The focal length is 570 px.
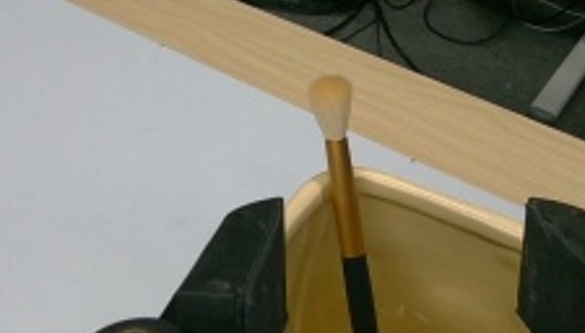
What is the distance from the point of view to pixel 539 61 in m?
1.476

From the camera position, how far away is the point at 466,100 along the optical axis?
39.5 centimetres

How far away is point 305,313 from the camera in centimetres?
20.1

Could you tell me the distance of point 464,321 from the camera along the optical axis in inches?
7.47

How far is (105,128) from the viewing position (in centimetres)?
35.3

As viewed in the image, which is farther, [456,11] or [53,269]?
[456,11]

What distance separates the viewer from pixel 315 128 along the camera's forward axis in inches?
13.72

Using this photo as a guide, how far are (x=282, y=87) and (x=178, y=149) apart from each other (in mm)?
105

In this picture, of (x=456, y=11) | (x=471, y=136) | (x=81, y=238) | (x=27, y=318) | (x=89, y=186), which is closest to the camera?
(x=27, y=318)

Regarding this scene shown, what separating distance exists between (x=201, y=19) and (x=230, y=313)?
0.431 m

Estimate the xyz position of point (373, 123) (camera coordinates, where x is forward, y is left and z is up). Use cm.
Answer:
(37.9, -5.5, 2.9)

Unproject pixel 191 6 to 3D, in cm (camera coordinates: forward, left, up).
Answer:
(49.0, 8.1, 13.1)

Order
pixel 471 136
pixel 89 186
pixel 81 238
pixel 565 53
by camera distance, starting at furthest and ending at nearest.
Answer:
pixel 565 53
pixel 471 136
pixel 89 186
pixel 81 238

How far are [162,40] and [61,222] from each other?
199 mm

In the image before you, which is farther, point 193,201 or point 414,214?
point 193,201

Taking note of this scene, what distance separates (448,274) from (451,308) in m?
0.018

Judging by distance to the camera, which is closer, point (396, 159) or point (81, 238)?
point (81, 238)

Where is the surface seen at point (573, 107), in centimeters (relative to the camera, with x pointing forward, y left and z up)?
(134.3, -69.7, 14.7)

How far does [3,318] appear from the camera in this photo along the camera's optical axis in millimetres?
264

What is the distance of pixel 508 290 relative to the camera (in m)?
0.168

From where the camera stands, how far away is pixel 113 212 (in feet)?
1.006

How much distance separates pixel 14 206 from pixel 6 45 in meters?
0.155

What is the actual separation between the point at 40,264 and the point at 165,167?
0.081 meters
